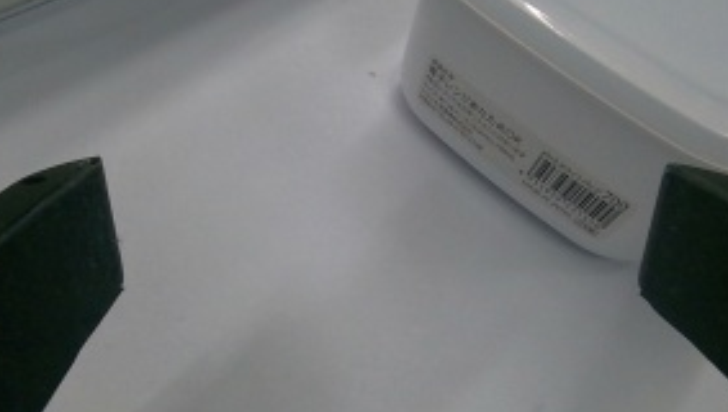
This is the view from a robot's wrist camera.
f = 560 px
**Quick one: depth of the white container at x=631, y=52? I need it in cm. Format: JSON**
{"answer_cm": 13.3}

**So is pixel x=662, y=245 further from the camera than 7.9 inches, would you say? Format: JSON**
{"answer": false}

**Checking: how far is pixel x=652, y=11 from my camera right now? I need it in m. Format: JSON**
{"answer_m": 0.146}

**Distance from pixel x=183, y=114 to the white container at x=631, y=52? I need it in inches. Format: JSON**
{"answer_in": 5.1}

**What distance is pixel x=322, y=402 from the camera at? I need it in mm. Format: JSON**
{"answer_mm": 138}

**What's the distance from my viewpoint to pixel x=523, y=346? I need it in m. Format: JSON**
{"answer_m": 0.156}

